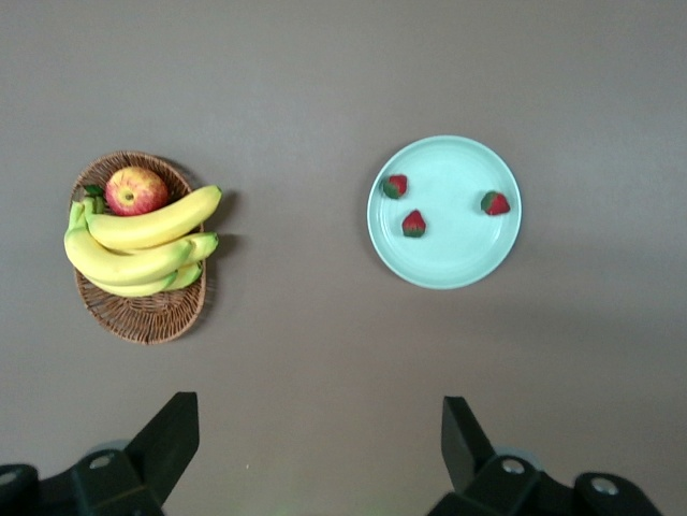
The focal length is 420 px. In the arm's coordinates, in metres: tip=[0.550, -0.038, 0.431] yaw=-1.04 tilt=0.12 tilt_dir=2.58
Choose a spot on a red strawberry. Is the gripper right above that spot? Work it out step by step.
Red strawberry: pixel (495, 203)
Going straight down, the gripper lands at: (372, 262)
Offset right in the image: about 0.159 m
Offset up in the image: about 0.081 m
Image right, in the arm's axes = (cos(yaw), sin(yaw)) = (cos(-1.04), sin(-1.04)) = (0.506, -0.862)
Image up, in the arm's axes = (-sin(yaw), cos(yaw)) = (0.862, 0.506)
Move = offset right * image right + offset up * image up = 0.159 * (0.506, -0.862) + 0.081 * (0.862, 0.506) = (0.150, -0.096) m
Target = tip + move = (0.550, -0.038) + (0.150, -0.096) = (0.700, -0.134) m
Length of the move = sqrt(0.150^2 + (-0.096)^2) = 0.178 m
Lined up (within 0.02 m)? 0.178 >= 0.02, so no
